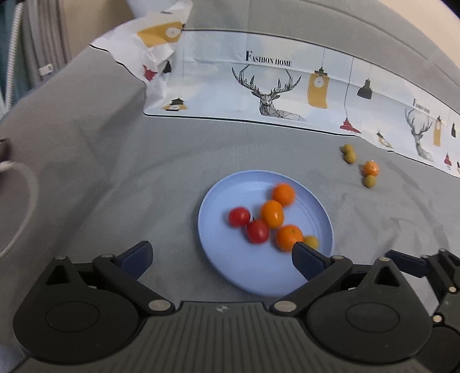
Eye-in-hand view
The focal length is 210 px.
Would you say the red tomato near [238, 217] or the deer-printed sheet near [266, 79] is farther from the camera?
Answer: The deer-printed sheet.
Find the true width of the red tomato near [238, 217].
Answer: About 0.030 meters.
